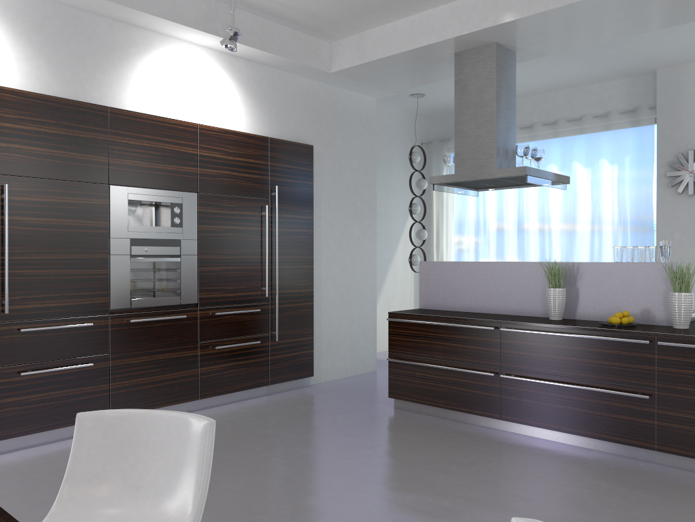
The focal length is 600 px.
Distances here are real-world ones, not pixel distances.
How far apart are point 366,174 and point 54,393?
4.02 meters

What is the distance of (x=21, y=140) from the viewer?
416 centimetres

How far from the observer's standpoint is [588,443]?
4.23 meters

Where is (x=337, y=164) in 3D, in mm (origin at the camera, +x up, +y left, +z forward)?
(1062, 108, 6609)

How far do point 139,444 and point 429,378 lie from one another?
130 inches

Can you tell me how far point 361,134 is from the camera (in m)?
6.90

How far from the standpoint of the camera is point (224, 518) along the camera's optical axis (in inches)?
122

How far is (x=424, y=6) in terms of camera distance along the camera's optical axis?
520 centimetres

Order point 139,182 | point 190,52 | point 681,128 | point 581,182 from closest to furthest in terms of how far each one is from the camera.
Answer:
point 139,182
point 190,52
point 681,128
point 581,182

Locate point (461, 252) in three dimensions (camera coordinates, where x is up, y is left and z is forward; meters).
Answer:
(0.12, -1.66, 8.80)

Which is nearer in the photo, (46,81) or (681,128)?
(46,81)

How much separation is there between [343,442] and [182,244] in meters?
2.13

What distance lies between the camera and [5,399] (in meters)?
4.10

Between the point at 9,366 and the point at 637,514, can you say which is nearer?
the point at 637,514

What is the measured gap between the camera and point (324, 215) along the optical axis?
646 cm

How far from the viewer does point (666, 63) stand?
6739 mm

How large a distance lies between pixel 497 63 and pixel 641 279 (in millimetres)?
2206

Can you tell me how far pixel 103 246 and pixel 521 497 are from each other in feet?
11.2

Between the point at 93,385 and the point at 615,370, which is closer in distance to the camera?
the point at 615,370

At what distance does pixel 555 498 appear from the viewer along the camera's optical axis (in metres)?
3.35

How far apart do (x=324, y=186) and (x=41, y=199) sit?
2.93 metres

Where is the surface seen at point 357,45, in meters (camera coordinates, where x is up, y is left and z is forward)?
(2.09, -0.10, 5.84)

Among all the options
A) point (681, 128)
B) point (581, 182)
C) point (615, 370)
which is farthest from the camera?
point (581, 182)
